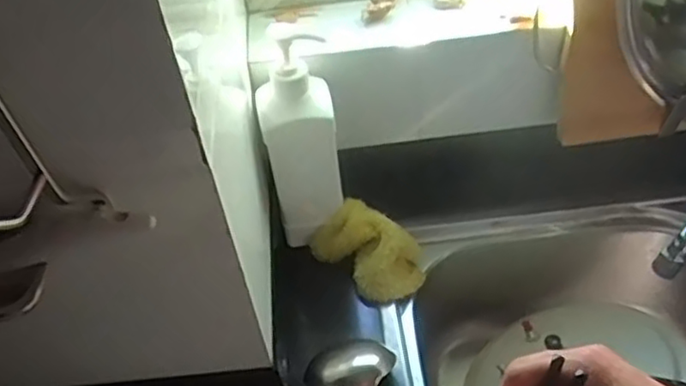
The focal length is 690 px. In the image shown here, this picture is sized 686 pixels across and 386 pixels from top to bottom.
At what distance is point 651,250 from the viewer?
2.875 ft

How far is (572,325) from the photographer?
2.754ft

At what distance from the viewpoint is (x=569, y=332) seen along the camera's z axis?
2.741 feet

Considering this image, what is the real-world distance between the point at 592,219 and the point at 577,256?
0.058 m

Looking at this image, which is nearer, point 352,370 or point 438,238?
point 352,370

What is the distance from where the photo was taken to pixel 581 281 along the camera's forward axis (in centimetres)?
92.3

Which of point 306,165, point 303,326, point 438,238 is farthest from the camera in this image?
point 303,326

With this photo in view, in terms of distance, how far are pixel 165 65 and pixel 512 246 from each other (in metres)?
0.585

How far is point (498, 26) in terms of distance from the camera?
0.755 metres

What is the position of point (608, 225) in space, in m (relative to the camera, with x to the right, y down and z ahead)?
(0.331, 0.040, 0.859)

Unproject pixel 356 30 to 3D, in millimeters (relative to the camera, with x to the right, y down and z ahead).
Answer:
(15, -184, 781)

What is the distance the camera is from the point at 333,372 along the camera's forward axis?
0.701m

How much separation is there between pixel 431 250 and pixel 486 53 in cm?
24.3

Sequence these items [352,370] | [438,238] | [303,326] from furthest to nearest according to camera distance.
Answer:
[303,326], [438,238], [352,370]

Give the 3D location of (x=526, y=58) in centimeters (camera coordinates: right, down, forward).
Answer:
(20.4, -14.9, 76.6)

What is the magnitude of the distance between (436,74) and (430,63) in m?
0.016

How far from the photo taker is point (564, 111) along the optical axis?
81.2cm

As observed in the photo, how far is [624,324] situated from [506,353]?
0.146 meters

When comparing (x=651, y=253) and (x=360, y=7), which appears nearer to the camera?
(x=360, y=7)

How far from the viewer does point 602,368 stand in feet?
1.240

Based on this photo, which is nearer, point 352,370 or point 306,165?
point 352,370

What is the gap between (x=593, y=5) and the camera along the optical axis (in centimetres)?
70.2

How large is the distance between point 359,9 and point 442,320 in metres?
0.453
